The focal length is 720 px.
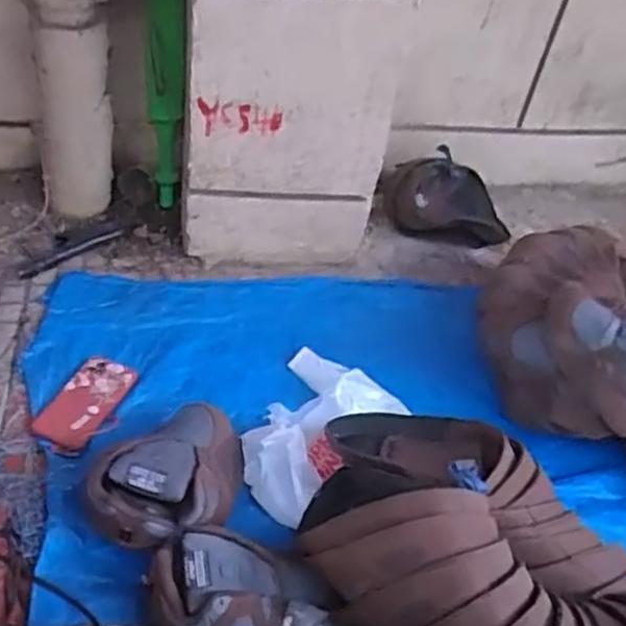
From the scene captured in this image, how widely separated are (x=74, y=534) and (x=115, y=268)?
538 millimetres

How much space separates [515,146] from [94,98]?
0.809 metres

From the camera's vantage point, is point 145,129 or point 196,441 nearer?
point 196,441

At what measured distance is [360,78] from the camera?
1.087 metres

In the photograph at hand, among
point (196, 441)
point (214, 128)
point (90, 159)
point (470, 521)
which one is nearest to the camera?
point (470, 521)

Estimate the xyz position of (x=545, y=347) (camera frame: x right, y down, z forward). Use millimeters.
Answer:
(295, 49, 984)

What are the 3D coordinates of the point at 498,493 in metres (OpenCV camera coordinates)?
(0.192, 0.193, 0.779)

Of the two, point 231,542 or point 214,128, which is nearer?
point 231,542

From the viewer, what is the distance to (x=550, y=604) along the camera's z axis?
2.152 ft

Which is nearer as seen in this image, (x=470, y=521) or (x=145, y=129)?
(x=470, y=521)

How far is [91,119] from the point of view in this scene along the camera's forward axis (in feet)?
4.027

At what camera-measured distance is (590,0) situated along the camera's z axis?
1.342m

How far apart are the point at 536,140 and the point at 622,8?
24.9cm

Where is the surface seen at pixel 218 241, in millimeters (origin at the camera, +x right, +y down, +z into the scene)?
(-168, -120, 1244)

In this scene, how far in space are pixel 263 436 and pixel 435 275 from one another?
0.586 metres

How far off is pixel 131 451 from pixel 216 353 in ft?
1.103

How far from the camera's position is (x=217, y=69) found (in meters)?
1.047

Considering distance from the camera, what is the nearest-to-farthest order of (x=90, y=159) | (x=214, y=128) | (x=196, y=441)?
(x=196, y=441)
(x=214, y=128)
(x=90, y=159)

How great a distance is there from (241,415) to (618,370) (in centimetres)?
48.8

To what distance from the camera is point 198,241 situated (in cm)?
123.9

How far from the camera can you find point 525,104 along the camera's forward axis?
1.465m

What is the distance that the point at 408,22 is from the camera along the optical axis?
1.048m

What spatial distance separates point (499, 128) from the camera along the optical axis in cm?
147.0
